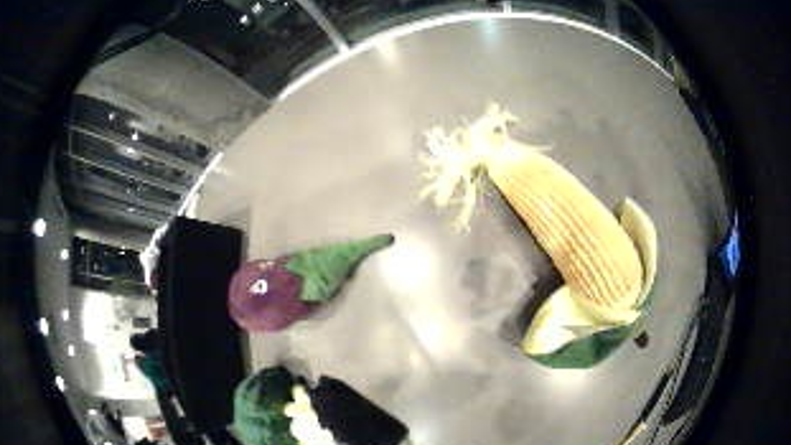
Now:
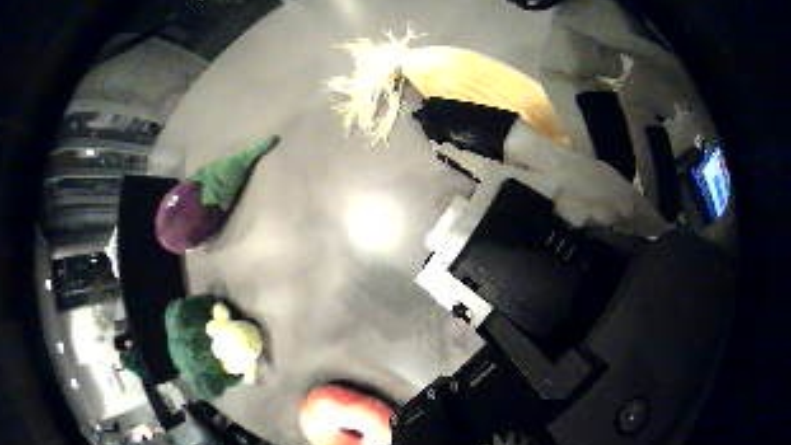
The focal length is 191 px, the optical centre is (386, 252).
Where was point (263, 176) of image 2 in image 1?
[369, 273]
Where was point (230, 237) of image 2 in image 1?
[320, 323]
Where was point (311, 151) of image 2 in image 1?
[434, 264]
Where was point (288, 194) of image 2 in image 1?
[405, 304]
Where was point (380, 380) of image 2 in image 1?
out of view
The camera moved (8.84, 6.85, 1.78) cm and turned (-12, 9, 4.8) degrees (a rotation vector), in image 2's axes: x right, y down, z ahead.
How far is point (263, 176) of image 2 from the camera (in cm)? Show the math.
Same point in image 1: (369, 273)
Lens distortion: too large to triangulate
Depth ≈ 18.2 cm
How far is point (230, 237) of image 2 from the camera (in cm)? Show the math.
Same point in image 1: (320, 323)
Lens distortion: too large to triangulate
Depth ≈ 20.2 cm
